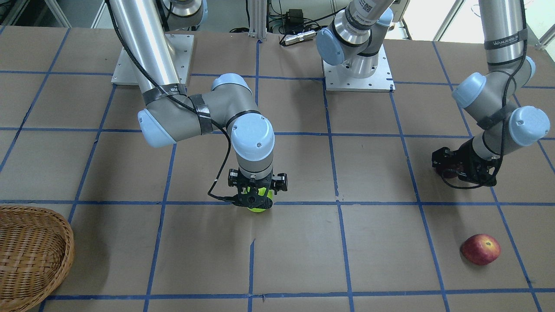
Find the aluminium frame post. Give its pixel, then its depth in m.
(257, 15), 1.108 m
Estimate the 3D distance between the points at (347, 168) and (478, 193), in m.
0.40
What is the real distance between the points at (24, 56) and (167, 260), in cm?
95.4
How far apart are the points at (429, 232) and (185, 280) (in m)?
0.66
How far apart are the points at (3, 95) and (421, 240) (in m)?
1.38
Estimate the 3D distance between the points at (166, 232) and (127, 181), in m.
0.20
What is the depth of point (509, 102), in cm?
64.7
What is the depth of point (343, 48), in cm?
87.7
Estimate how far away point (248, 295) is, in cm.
73.6
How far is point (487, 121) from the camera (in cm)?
66.5
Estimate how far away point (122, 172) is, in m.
0.88
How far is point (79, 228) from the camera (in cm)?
79.8
